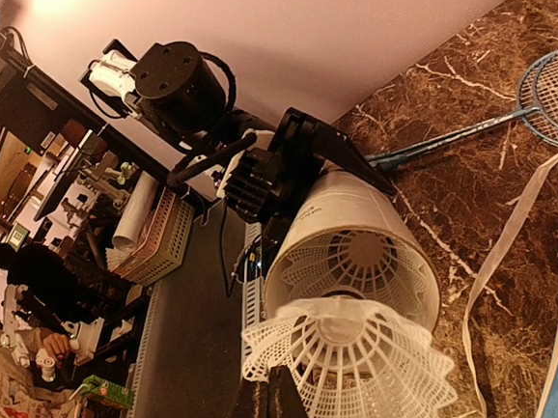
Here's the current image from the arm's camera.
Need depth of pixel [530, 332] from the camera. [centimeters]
About 23.2 cm
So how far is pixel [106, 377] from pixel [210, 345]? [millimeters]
About 481 mm
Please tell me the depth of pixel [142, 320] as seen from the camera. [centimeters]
About 79.6 cm
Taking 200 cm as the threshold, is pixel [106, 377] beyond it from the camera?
No
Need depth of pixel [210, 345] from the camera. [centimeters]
About 54.2 cm
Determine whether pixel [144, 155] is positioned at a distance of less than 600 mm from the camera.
No
